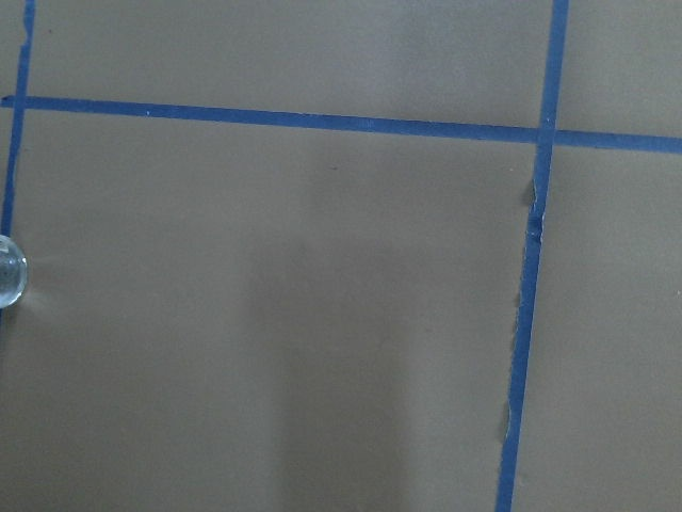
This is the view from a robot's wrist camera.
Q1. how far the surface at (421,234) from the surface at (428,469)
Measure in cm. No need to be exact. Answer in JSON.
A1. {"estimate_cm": 16}

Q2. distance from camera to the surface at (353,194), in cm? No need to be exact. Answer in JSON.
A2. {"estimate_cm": 35}

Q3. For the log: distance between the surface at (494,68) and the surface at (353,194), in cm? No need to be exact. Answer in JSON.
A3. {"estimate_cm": 13}

